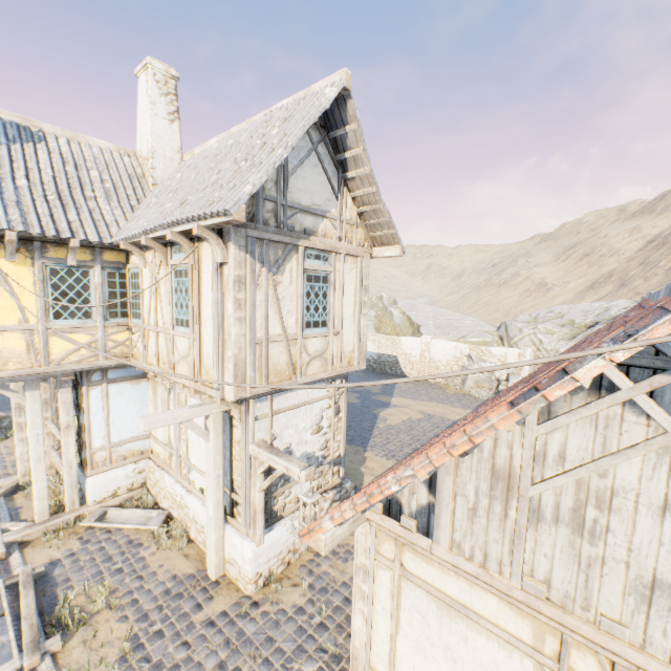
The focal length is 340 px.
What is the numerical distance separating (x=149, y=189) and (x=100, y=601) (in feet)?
32.2

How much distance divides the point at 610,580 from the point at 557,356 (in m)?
2.24

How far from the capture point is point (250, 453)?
21.3ft

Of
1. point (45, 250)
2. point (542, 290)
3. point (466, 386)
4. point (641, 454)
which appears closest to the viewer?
point (641, 454)

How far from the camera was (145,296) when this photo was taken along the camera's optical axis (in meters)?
7.95

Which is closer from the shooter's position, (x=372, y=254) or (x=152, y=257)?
(x=152, y=257)

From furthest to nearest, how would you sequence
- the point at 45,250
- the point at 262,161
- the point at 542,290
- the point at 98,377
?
the point at 542,290 → the point at 98,377 → the point at 45,250 → the point at 262,161

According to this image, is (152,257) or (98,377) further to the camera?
(98,377)

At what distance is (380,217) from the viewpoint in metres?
8.09

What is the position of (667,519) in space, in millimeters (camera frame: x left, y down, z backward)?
(-2531, 1403, -2559)

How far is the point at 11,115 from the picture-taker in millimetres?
8094

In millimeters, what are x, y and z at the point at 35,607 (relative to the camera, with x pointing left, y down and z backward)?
(5372, 4866, -6000)

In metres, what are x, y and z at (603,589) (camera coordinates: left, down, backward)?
(-2.28, 2.16, -2.85)

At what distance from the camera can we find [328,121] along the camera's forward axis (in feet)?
23.0

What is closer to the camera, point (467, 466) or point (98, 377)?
point (467, 466)

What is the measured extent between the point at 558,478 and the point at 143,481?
10.5 meters

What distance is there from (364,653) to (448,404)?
15.4 metres

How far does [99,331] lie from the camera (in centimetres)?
820

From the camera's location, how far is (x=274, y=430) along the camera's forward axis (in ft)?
23.0

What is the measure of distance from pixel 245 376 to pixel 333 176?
4.80m

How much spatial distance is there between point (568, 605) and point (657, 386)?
7.01ft

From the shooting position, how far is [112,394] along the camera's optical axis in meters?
9.07

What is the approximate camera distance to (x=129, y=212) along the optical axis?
874cm
